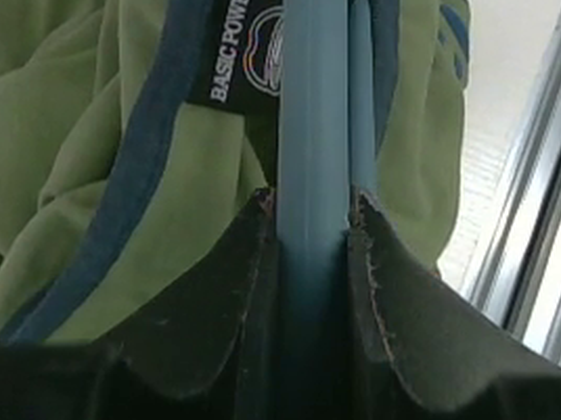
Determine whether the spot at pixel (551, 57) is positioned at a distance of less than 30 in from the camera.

yep

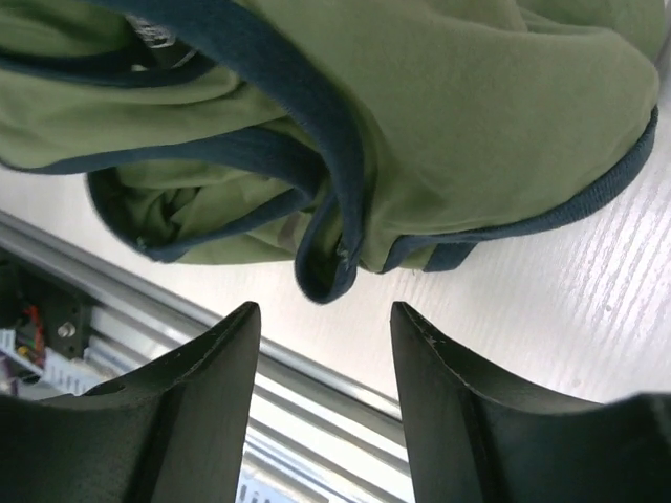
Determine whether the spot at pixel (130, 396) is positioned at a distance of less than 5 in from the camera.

yep

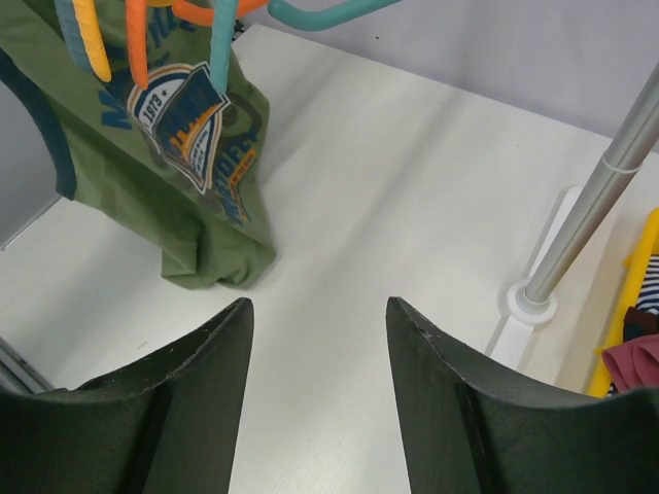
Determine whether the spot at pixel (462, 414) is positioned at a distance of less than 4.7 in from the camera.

yep

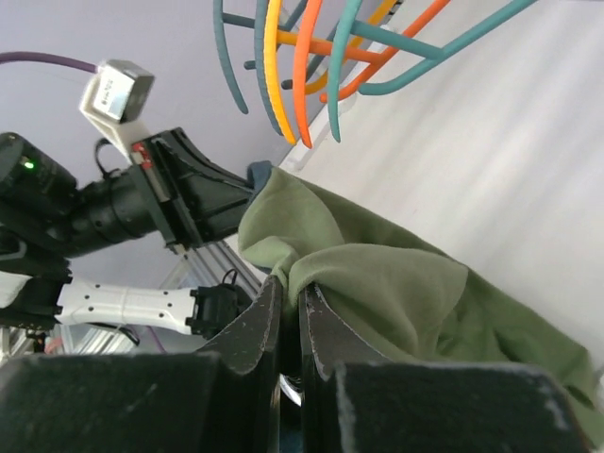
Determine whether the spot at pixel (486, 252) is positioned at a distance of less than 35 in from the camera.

yep

